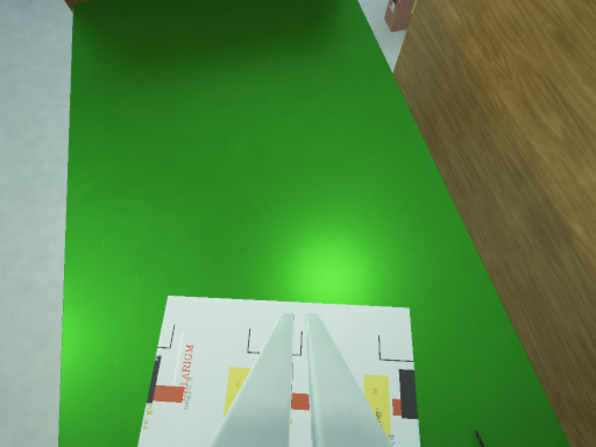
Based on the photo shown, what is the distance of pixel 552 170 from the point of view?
51.7cm

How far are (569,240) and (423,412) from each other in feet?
1.33

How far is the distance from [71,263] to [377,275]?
39.4cm

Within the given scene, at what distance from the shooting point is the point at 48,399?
1.08 meters

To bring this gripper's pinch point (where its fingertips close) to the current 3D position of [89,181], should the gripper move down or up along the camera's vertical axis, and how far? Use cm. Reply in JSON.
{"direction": "up", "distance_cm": 10.1}

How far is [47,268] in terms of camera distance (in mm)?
1253

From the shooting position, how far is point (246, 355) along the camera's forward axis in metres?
0.36

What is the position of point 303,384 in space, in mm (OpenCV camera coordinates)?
(6, 181, 345)

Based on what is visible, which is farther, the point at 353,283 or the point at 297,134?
the point at 297,134

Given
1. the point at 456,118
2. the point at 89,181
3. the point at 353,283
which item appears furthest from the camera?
the point at 456,118

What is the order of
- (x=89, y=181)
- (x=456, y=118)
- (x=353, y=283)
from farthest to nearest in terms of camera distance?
(x=456, y=118) > (x=89, y=181) > (x=353, y=283)

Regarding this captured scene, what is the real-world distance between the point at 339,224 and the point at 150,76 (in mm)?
403

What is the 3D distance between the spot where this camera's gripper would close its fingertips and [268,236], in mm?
283

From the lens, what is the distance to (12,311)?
119.2 centimetres

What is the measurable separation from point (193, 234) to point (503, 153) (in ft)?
1.98

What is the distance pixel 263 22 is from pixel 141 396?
60.9 centimetres

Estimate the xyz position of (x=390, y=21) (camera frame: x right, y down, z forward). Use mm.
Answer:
(514, -1122, 1712)

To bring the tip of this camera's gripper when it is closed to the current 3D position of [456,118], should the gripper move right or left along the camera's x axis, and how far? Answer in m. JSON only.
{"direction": "right", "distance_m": 0.372}

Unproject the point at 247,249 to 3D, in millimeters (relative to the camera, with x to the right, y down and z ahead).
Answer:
(-66, 34, 403)

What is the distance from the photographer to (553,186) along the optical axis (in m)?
0.52

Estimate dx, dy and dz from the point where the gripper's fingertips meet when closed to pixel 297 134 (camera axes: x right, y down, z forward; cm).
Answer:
(-0.2, -17.6, 33.9)

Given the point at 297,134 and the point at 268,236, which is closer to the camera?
the point at 268,236

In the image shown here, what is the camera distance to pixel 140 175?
0.45 m

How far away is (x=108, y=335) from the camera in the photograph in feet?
1.20

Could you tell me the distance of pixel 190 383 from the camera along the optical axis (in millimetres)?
346

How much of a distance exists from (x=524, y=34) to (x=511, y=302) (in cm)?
52.7
